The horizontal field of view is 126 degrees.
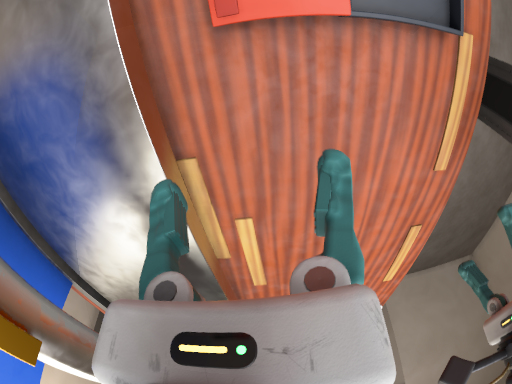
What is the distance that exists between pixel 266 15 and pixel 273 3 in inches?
0.66

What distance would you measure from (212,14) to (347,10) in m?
0.15

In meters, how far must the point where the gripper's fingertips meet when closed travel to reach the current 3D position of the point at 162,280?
0.07

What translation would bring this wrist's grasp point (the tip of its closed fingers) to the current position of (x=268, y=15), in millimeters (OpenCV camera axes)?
(18, -190, 84)

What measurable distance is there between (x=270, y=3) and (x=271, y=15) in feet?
0.05

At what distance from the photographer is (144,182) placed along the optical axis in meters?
0.32

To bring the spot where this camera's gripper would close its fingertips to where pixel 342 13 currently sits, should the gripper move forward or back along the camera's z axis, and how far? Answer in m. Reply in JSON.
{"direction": "forward", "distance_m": 0.067}

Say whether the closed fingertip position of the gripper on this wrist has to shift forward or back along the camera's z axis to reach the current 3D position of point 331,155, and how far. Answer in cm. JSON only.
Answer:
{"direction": "back", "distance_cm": 2.1}

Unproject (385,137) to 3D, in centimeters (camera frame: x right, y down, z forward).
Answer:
(21.8, -9.2, 34.4)

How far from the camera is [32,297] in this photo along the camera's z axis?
19.6 cm

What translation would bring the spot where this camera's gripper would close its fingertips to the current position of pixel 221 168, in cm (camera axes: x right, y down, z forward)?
(-5.4, -3.3, 26.4)

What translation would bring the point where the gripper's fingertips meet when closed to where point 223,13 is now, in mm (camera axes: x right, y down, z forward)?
(-33, -196, 86)

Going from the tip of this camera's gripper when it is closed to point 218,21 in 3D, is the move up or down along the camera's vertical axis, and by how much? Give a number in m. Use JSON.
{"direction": "up", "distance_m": 0.192}

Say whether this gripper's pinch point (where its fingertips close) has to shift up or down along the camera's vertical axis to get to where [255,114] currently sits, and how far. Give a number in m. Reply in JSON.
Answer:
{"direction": "up", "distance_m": 0.106}

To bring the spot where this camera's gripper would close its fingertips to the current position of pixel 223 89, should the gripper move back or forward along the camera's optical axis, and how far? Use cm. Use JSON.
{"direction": "forward", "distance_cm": 17.8}

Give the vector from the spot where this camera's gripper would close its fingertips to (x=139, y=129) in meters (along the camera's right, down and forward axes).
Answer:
(-0.143, -0.073, 0.140)

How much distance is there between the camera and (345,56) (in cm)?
26.6

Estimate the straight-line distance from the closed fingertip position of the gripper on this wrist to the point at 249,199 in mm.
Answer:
308

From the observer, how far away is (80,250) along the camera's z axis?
0.45m

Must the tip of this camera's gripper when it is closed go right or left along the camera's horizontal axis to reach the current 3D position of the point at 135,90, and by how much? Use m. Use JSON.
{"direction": "left", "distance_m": 0.140}
